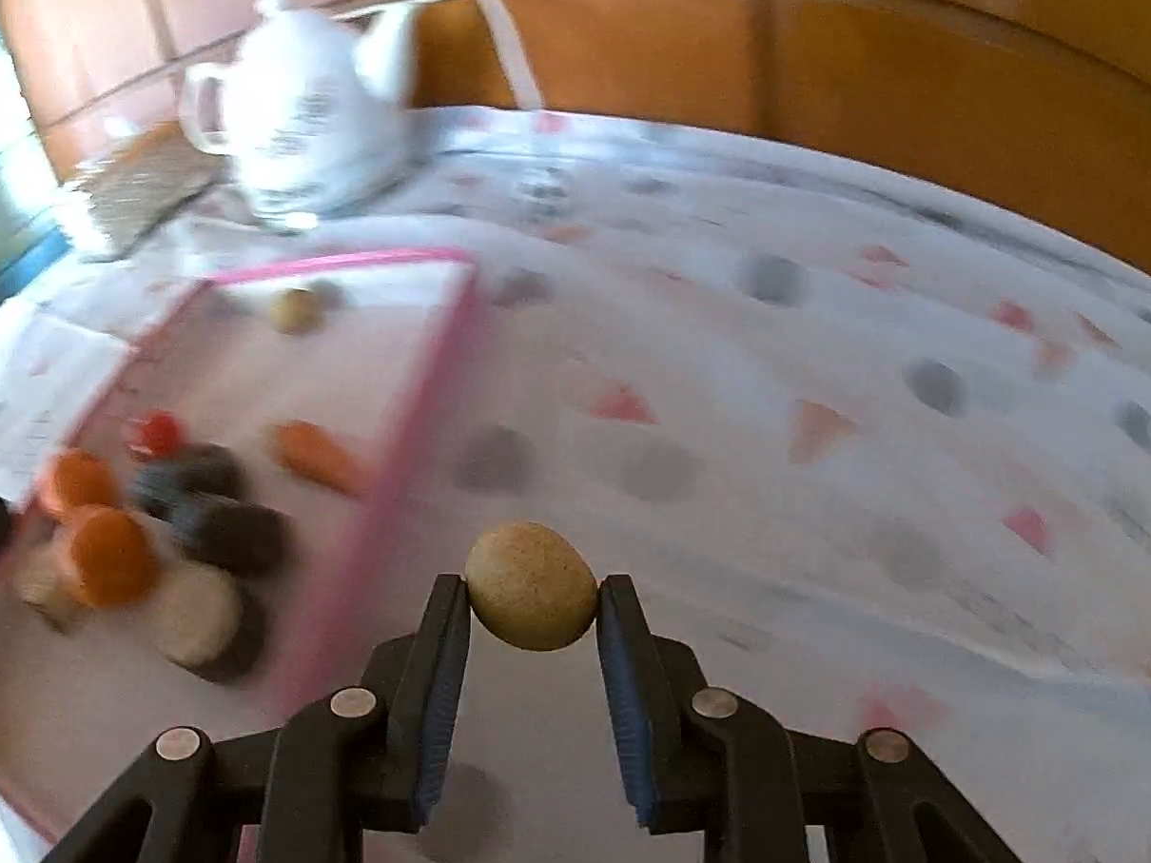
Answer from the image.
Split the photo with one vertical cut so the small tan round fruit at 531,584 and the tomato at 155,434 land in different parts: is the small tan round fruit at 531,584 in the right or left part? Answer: right
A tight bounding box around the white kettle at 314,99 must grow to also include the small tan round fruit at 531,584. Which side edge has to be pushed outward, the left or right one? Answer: right
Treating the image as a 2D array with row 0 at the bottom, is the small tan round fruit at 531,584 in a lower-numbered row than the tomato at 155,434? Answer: yes
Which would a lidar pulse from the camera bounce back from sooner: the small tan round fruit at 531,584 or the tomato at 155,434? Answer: the small tan round fruit
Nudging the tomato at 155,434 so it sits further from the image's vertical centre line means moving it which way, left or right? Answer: left
